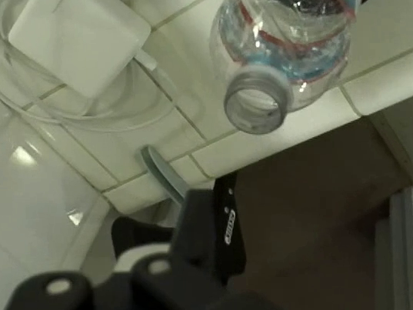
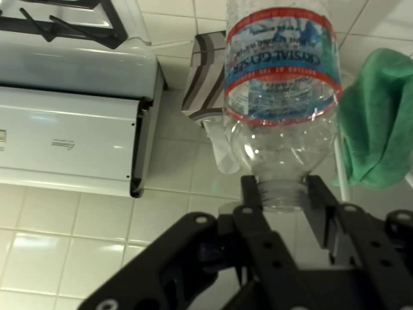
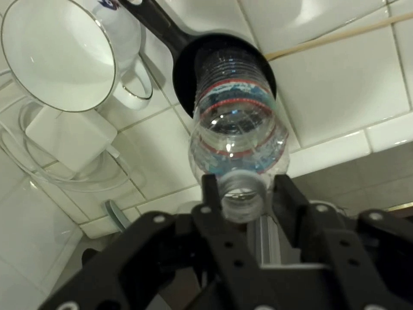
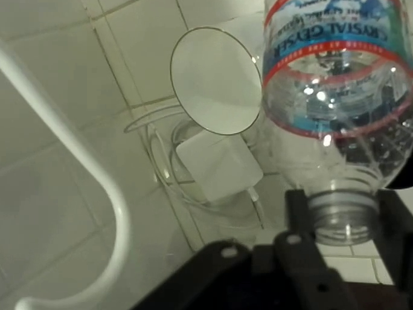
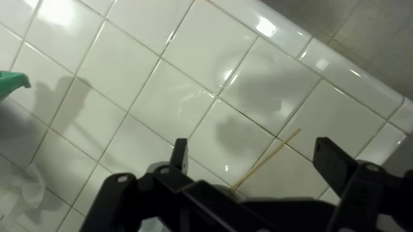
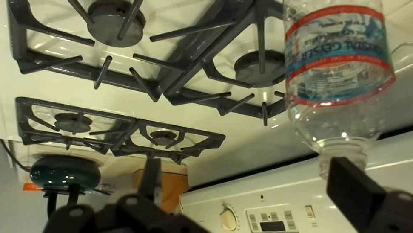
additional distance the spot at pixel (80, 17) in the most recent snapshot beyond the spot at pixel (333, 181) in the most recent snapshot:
21.6 centimetres
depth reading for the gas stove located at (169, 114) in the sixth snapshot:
62.7 centimetres
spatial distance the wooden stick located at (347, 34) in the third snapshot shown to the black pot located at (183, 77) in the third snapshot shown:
15.3 centimetres
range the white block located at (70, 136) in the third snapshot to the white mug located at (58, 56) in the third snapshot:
9.3 centimetres
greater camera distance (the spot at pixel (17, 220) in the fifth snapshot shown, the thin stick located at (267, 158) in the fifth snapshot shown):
The spot at pixel (17, 220) in the fifth snapshot shown
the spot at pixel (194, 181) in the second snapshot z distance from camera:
65.9 centimetres
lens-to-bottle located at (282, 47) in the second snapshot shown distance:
15.2 centimetres
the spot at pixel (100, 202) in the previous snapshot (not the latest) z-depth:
9.3 centimetres
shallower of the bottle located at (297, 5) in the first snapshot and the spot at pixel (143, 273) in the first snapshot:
The spot at pixel (143, 273) in the first snapshot
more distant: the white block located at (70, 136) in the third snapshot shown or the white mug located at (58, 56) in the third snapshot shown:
The white block
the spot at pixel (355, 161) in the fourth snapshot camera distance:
16.2 centimetres
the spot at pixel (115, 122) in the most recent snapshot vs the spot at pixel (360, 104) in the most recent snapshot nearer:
The spot at pixel (360, 104) in the most recent snapshot
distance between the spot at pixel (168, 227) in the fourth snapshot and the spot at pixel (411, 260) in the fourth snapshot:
49.5 centimetres
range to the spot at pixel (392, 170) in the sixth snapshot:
41.7 centimetres
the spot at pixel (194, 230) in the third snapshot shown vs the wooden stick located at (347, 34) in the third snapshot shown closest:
The spot at pixel (194, 230) in the third snapshot shown
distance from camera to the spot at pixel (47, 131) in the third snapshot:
33.7 centimetres
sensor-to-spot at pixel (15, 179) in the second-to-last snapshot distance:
47.2 centimetres
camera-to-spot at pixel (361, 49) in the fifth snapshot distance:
115.8 centimetres
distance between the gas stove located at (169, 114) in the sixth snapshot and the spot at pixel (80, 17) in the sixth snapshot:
28.8 centimetres
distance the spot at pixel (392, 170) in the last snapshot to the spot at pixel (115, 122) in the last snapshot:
50.8 centimetres
